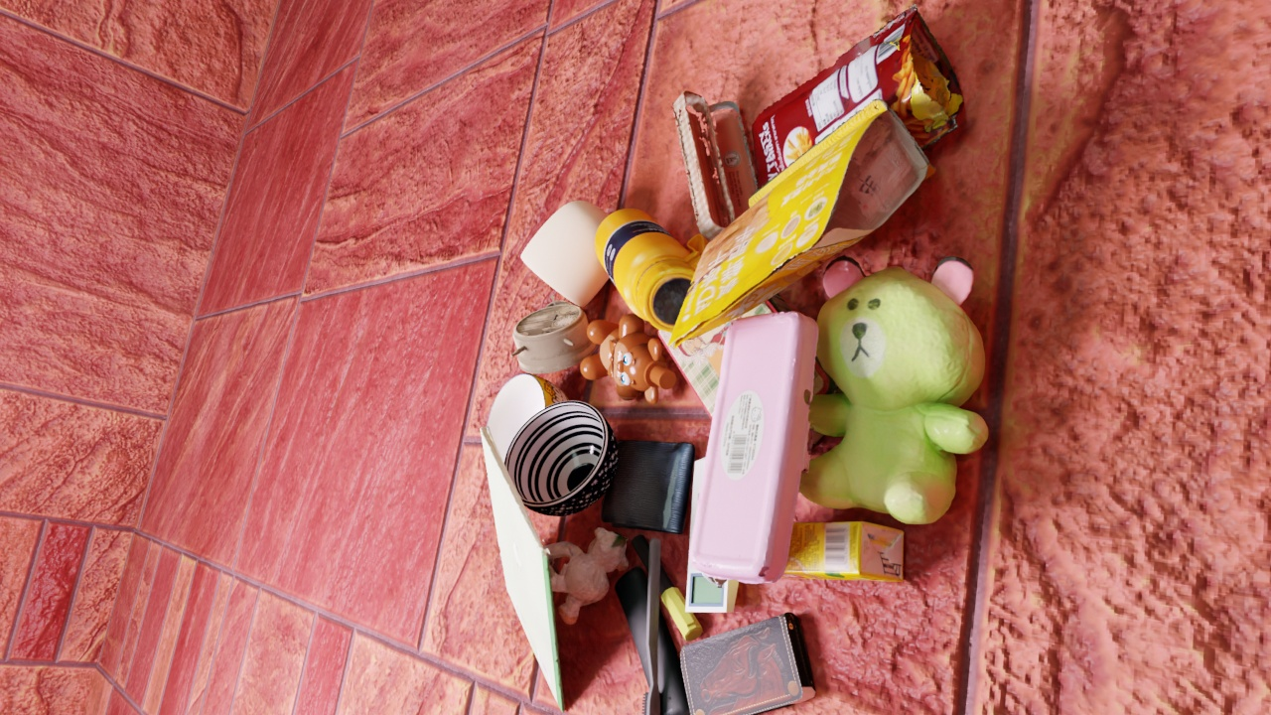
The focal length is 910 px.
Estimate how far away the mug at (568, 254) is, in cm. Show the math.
Opposite edges: (605, 212), (549, 286)
Physical size ≈ 10.7 cm
Size in pixels = √((605 - 549)² + (286 - 212)²) = 93 px
Depth = focal length × physical size / size in pixels = 910 × 10.7 / 93 = 104.7 cm
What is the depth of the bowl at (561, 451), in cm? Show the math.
Opposite edges: (561, 402), (561, 516)
Physical size ≈ 11.7 cm
Size in pixels = 516 - 402 = 114 px
Depth = focal length × physical size / size in pixels = 910 × 11.7 / 114 = 93.4 cm
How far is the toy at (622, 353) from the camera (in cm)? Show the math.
Opposite edges: (579, 371), (674, 371)
Physical size ≈ 9.8 cm
Size in pixels = 674 - 579 = 95 px
Depth = focal length × physical size / size in pixels = 910 × 9.8 / 95 = 93.9 cm
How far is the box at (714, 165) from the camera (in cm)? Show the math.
Opposite edges: (683, 92), (712, 239)
Physical size ≈ 15.0 cm
Size in pixels = √((712 - 683)² + (239 - 92)²) = 150 px
Depth = focal length × physical size / size in pixels = 910 × 15.0 / 150 = 91.0 cm
